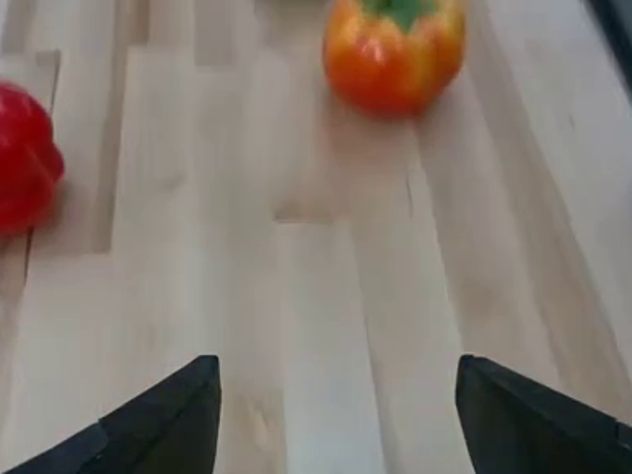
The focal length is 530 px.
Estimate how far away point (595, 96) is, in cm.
33.1
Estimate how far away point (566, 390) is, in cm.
25.2
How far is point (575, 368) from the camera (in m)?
0.257
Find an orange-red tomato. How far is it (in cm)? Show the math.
Pixel: (395, 35)
Edge pixels: (324, 51), (463, 51)
Span in the image = 463 - 324 = 139 px
Actual span: about 7.6 cm
Distance from the camera = focal length * actual span / span in the image = 530 * 7.6 / 139 = 29.0 cm
